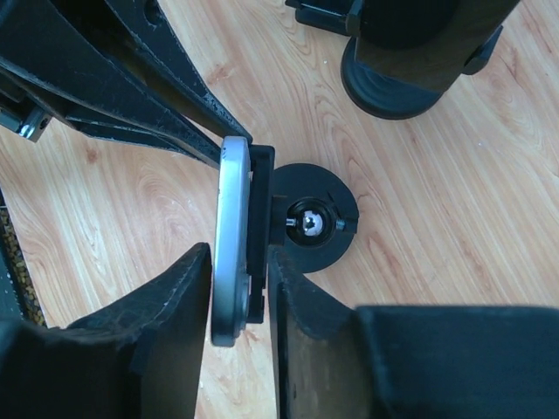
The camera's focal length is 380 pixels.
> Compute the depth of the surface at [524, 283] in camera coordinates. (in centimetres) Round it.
roughly 38cm
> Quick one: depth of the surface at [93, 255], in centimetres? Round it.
roughly 40cm
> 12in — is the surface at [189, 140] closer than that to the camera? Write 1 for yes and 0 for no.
1
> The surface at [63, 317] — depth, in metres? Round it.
roughly 0.39m
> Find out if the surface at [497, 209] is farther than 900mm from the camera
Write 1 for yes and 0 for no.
0
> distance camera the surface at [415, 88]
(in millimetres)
roughly 390mm
